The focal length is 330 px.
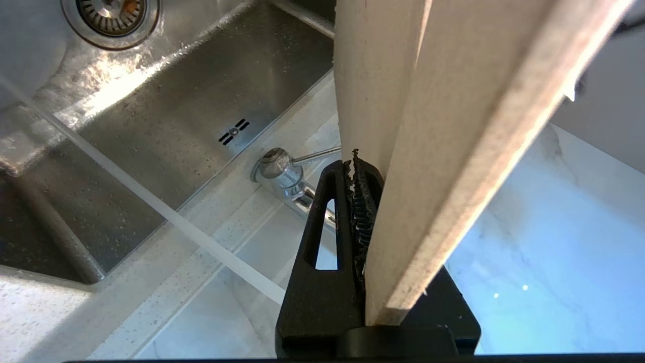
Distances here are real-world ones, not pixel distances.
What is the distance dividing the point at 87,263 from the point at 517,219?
61.8 cm

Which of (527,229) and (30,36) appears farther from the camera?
(527,229)

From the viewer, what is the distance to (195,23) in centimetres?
48.9

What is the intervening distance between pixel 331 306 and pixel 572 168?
685 millimetres

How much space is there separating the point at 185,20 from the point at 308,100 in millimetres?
215

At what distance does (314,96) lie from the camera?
0.489 m

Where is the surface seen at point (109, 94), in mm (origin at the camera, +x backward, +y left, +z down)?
(-446, 296, -124)

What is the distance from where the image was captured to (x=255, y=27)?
52.5 centimetres

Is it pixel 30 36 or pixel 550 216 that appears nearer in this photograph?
pixel 30 36

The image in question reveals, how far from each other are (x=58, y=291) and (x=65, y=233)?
3.86 inches

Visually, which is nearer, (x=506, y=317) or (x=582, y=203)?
(x=506, y=317)

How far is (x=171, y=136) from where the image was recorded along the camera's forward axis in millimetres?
446

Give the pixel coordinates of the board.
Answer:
(453, 126)

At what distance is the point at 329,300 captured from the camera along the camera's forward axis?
0.076 meters

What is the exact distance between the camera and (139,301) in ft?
1.438

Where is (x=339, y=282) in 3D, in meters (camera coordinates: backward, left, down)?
(-0.080, -0.004, 0.024)

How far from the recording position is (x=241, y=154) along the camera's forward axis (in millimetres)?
446

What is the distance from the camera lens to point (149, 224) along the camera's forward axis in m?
0.403
